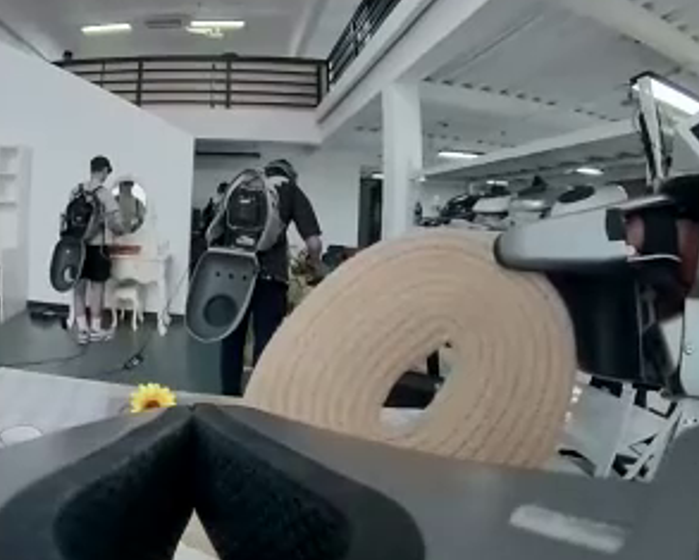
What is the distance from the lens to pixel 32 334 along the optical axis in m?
2.350

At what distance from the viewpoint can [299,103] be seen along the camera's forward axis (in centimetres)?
511.7

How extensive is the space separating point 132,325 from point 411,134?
10.280 ft

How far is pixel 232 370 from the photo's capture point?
2.028 m

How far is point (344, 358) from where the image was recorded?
0.789 ft

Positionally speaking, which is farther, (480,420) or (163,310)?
(163,310)

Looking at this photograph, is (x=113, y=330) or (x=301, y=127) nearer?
(x=113, y=330)

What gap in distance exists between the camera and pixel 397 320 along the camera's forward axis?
0.240 meters

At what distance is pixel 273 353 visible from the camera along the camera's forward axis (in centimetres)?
24.1

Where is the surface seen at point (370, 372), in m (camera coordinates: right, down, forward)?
(0.015, 0.059, 0.241)

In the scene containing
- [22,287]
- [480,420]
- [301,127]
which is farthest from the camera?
[301,127]

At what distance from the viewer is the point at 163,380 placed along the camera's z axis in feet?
7.557

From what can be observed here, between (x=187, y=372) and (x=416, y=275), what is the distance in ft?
8.678

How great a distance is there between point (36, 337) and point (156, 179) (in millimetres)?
2025

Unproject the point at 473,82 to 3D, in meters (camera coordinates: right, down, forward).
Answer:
(1.409, -1.957, 3.624)

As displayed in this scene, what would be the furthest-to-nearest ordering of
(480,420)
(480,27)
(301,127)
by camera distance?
(301,127), (480,27), (480,420)

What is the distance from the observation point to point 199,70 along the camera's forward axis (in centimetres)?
451.0

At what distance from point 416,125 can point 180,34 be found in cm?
682.8

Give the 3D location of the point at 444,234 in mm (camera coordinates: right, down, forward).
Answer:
(62, -28, 244)

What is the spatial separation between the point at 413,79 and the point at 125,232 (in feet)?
9.865

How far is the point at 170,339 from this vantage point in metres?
3.034

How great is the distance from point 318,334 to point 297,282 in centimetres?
228.3

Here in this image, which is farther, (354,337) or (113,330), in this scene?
(113,330)
